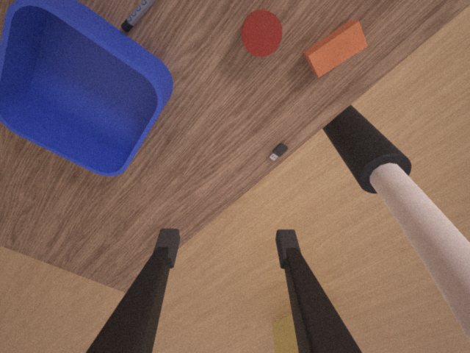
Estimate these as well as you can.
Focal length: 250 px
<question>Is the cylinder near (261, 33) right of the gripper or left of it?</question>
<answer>right</answer>
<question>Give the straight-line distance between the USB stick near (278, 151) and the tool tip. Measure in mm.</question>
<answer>303</answer>
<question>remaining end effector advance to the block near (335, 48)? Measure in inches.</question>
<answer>10.0</answer>
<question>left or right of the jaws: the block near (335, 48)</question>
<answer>right</answer>
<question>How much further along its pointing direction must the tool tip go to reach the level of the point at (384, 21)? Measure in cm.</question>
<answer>27.8</answer>
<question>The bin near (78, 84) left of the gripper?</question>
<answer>Yes.</answer>
